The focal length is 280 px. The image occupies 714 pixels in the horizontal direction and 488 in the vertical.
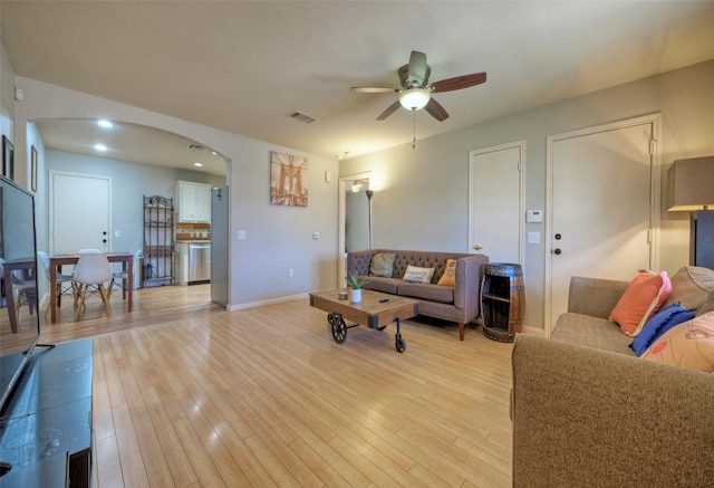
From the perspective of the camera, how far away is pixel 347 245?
7746mm

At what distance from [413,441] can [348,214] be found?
644 centimetres

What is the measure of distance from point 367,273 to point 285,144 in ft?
8.28

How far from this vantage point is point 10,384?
1.12m

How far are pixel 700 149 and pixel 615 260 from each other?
1114 mm

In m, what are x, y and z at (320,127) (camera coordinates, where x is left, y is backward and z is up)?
(0.50, -3.92, 1.60)

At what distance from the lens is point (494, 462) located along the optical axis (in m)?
1.42

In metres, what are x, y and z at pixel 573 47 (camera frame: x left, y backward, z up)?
(-1.69, -2.21, 1.53)

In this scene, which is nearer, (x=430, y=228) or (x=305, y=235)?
(x=430, y=228)

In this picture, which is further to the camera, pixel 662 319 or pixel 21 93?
pixel 21 93

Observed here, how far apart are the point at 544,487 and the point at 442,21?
2521 mm

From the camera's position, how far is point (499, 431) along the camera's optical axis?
5.40 ft

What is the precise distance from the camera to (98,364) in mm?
2441

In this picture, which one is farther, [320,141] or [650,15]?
[320,141]

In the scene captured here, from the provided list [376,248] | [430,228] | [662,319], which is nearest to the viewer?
[662,319]

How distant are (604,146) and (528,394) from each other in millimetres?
3157

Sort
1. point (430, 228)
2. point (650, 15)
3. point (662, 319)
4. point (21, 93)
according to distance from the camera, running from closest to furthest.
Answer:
point (662, 319) < point (650, 15) < point (21, 93) < point (430, 228)

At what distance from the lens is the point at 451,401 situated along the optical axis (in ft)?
6.39

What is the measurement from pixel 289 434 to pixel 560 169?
3589 mm

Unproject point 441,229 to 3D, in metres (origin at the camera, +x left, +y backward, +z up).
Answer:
(-1.24, -4.17, 0.21)

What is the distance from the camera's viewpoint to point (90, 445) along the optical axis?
0.90 m

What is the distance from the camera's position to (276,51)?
230 cm

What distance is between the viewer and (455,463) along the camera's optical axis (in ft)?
4.65
